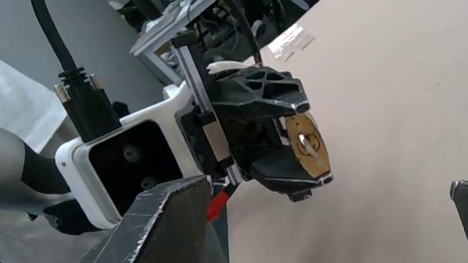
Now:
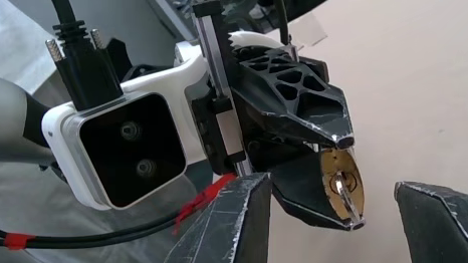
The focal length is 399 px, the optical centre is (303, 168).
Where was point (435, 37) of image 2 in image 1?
[415, 14]
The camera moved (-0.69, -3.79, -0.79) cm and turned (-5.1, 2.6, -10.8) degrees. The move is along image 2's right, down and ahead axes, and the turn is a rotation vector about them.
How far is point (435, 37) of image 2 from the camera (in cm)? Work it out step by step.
In image 1: (415, 14)
Lens distortion: small
Corrected for the turn = (415, 14) rotated by (5.1, -2.6, 10.8) degrees = (430, -3)
Shift in y = -3 - 37 = -40 px
Pixels from centre = -3 - 168 = -171 px
Depth = (focal length * move down - pixels from centre * move ahead) / shift = (399 * (-3.79) - (-171) * (-0.79)) / (-40) = (-1512.21 - 135.09) / (-40) = -1647.3 / (-40) = 41.2 cm
